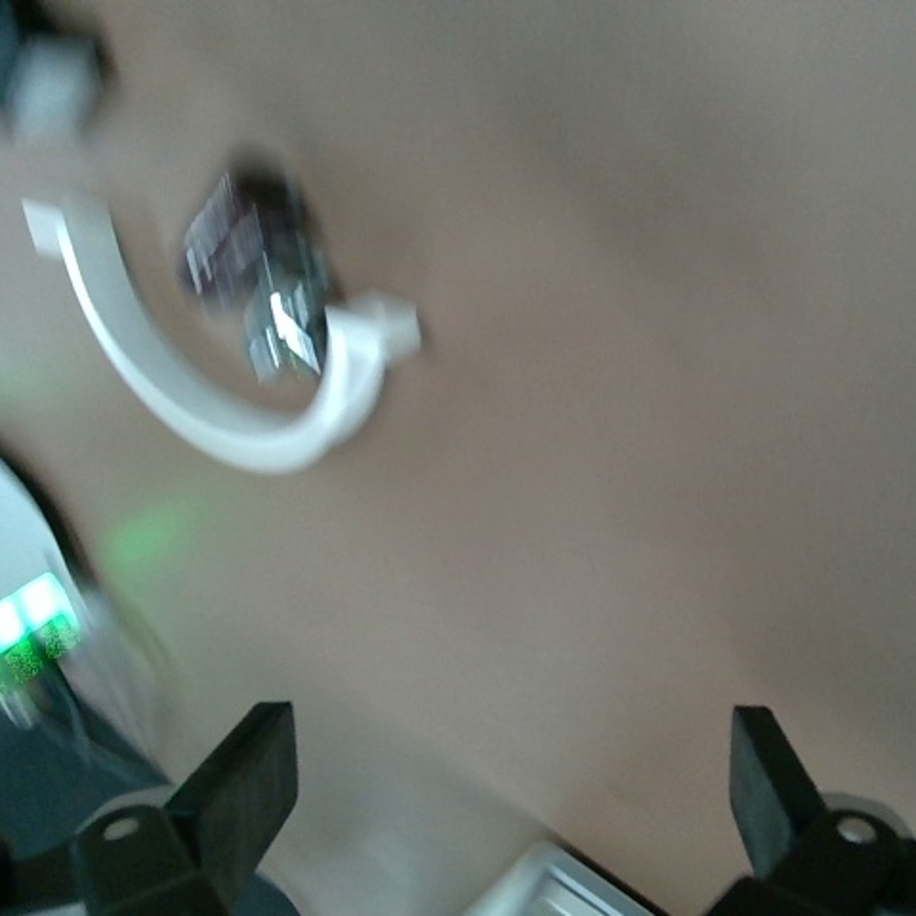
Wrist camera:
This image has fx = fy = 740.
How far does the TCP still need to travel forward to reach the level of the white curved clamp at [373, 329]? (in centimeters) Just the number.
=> 13
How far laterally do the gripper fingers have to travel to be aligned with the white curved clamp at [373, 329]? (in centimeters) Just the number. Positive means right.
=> -6
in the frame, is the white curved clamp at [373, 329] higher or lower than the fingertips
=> higher
